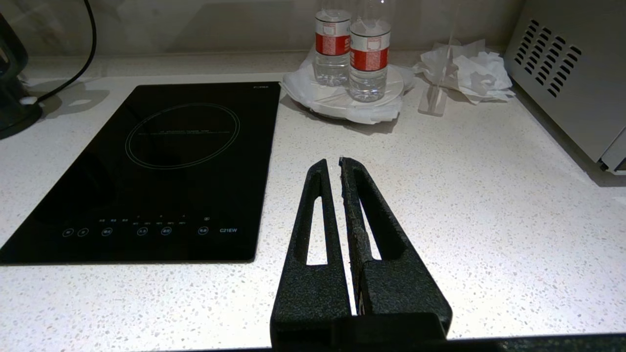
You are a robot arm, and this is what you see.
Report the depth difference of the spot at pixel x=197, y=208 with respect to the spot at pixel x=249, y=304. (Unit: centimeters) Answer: About 9.0 centimeters further away.
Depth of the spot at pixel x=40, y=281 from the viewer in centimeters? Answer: Looks like 34.9 centimeters.
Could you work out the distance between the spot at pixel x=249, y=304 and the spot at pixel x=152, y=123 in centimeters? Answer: It comes to 39.7 centimeters.
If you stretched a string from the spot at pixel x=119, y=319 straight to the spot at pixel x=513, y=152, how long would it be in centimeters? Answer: About 57.5 centimeters.
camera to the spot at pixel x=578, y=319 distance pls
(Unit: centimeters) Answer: Roughly 30.9 centimeters from the viewpoint.
